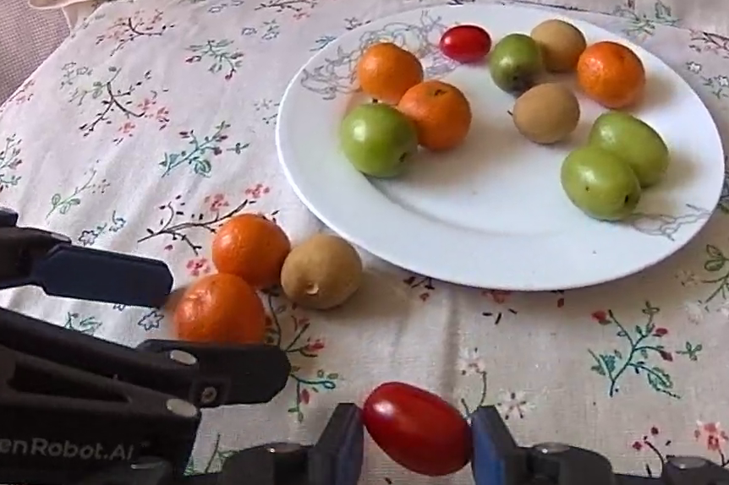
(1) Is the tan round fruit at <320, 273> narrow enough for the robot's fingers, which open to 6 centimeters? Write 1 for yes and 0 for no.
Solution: 1
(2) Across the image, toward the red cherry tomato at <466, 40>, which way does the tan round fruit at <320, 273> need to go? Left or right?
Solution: Right
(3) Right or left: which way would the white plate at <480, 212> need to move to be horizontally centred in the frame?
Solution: Left
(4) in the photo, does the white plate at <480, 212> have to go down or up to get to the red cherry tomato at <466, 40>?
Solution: Up
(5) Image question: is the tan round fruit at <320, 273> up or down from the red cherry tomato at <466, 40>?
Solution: Down
